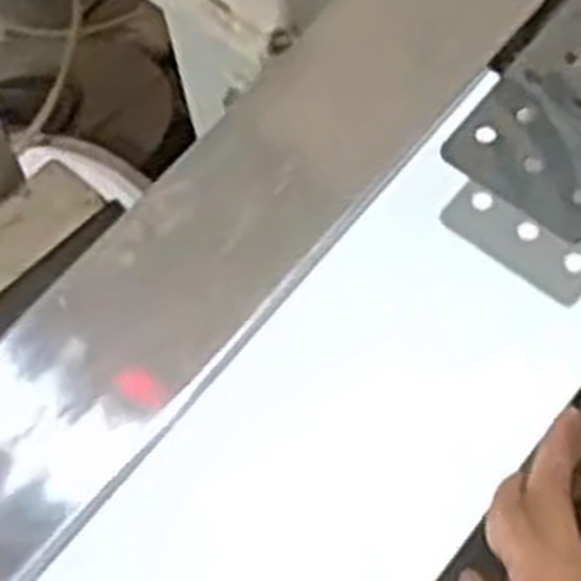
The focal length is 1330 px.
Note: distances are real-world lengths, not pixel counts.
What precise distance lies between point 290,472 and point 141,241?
268mm

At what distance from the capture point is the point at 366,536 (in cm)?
87.8

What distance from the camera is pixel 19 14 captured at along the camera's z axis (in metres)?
1.849

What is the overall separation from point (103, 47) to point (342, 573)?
1.027 metres

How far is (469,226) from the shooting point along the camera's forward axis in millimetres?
652

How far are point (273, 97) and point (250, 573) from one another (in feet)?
1.109

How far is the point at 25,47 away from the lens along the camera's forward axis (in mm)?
1779

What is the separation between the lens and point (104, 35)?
1.760m

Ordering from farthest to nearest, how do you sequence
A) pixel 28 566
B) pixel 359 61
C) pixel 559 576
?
1. pixel 359 61
2. pixel 28 566
3. pixel 559 576

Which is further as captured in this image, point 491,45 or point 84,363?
point 491,45

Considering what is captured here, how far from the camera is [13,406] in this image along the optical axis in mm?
632

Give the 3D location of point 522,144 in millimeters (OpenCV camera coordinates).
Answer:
(108, -68, 608)

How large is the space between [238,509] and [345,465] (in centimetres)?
7.4

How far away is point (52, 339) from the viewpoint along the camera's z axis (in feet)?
2.122

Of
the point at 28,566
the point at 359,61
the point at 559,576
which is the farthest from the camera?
the point at 359,61

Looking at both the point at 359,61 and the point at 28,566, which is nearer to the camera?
the point at 28,566

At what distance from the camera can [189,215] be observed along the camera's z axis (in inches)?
25.90

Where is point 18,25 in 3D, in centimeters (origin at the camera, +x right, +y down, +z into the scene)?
(-37.1, -36.3, 182.9)

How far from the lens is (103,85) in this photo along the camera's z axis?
5.455 ft

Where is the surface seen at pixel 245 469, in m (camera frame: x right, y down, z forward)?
(-0.028, 0.114, 0.869)

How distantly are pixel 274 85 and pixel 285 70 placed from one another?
0.65 inches

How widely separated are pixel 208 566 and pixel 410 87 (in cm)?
34.5
